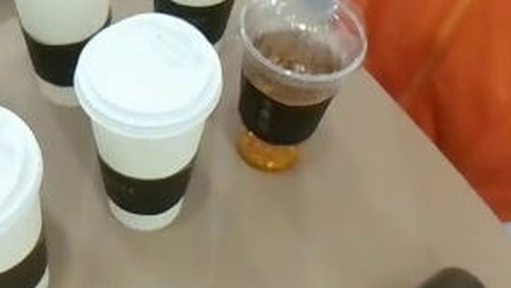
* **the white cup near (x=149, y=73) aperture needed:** 83 millimetres
